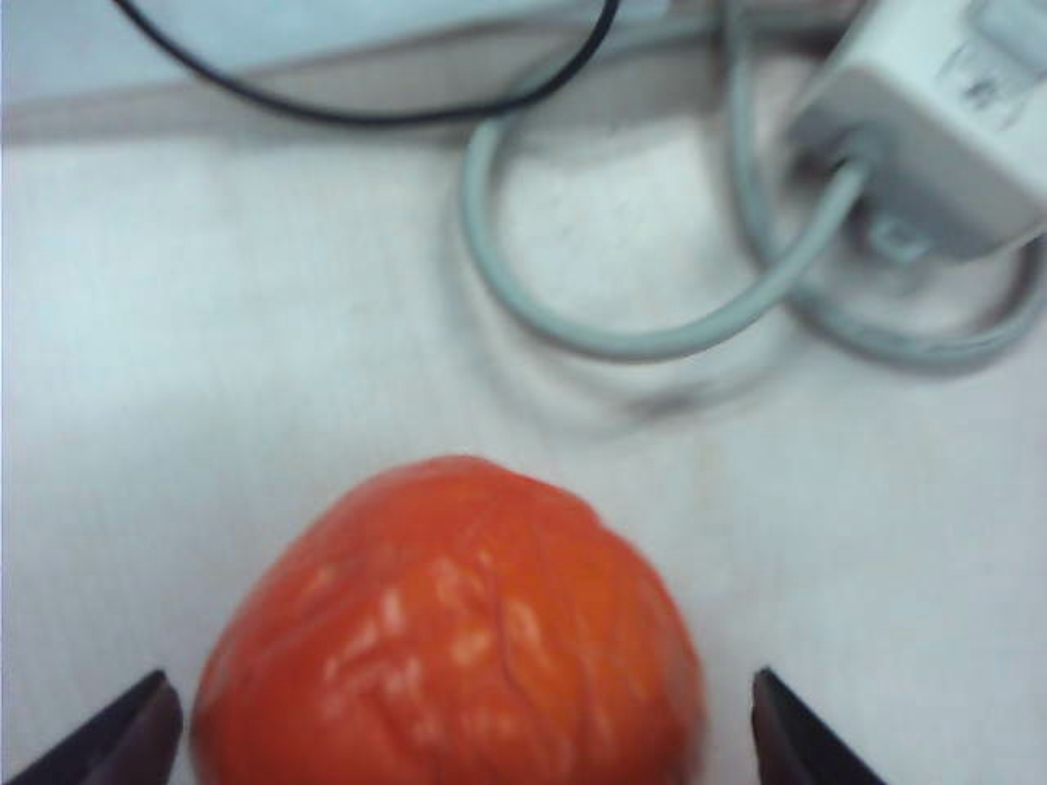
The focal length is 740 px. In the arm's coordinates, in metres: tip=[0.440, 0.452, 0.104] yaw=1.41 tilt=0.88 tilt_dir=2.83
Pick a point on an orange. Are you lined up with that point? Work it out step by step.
Orange: pixel (450, 628)
Where the gripper would land if it went straight down: (463, 679)
Error right in the picture ~ -0.002 m
Error up in the picture ~ 0.007 m
Picture right, in the arm's axes = (cos(yaw), sin(yaw)) = (cos(1.41), sin(1.41)) = (0.160, 0.987)
Picture up, in the arm's axes = (-sin(yaw), cos(yaw)) = (-0.987, 0.160)
Move = error right * picture right + error up * picture up = -0.002 * (0.160, 0.987) + 0.007 * (-0.987, 0.160) = (-0.007, -0.001) m
Target = tip + move = (0.440, 0.452) + (-0.007, -0.001) = (0.433, 0.451) m
Distance to move = sqrt((-0.007)**2 + (-0.001)**2) = 0.007 m
Lined up (within 0.02 m)? 0.007 < 0.02, so yes
